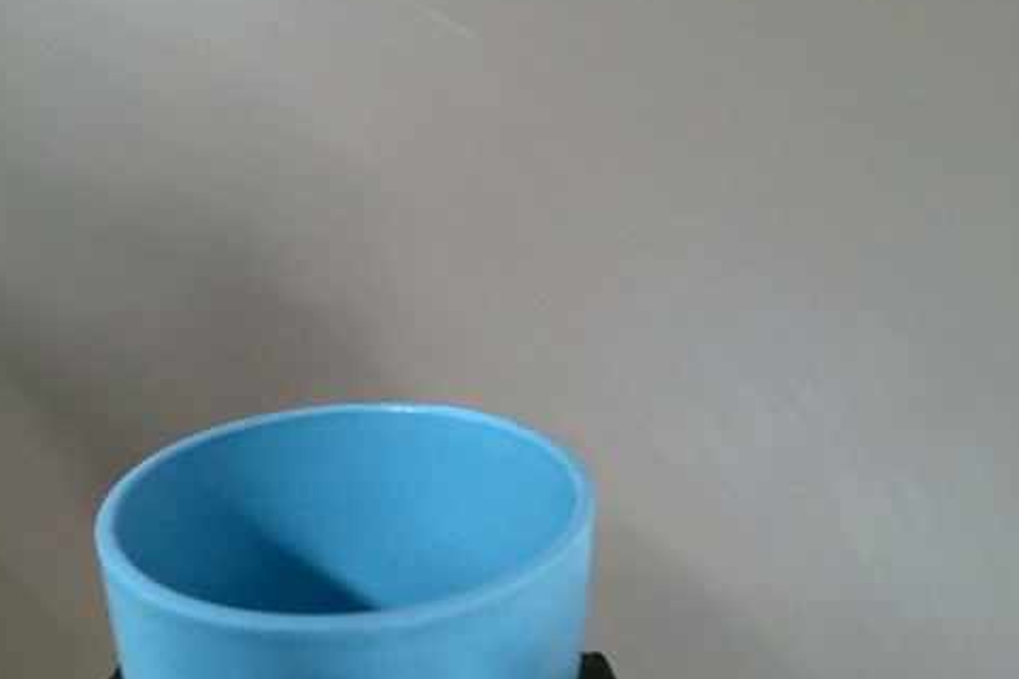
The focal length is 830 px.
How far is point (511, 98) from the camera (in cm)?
27.1
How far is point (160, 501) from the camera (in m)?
0.14
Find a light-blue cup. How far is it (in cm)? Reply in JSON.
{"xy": [345, 586], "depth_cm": 16.6}
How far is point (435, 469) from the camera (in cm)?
16.0
